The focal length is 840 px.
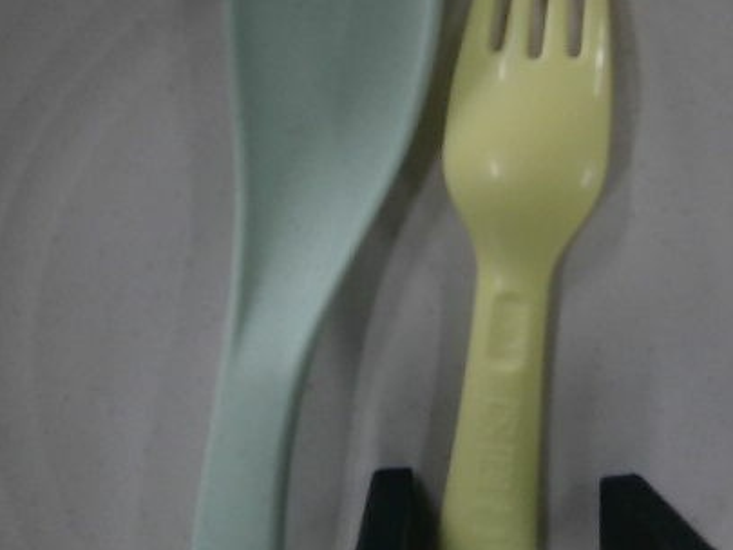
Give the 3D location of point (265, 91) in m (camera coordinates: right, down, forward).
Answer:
(-0.017, -0.030, 0.139)

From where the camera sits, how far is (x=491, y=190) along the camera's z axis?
0.131 m

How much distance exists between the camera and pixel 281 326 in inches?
5.85

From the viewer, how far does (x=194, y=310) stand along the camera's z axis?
15.7cm

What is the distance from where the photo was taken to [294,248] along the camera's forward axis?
0.478 feet

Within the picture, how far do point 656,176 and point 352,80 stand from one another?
0.177 ft

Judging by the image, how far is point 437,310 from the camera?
0.490 ft

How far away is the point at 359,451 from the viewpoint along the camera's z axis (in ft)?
0.511

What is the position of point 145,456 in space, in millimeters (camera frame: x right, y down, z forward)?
(-40, 33, 162)

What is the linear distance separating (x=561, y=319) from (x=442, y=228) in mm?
26

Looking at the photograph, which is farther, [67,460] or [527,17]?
[67,460]

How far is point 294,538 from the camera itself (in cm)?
15.9

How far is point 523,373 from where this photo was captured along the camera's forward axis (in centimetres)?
13.9

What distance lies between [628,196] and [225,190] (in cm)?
7.1

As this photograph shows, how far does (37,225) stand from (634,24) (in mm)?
110

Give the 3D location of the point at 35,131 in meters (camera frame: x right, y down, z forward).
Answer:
(-0.057, -0.025, 0.150)

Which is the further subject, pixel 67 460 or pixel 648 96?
pixel 67 460

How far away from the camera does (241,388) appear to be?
153 mm

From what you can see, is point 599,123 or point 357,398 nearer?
point 599,123

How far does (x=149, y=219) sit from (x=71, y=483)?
51mm

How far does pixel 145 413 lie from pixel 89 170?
0.149 ft
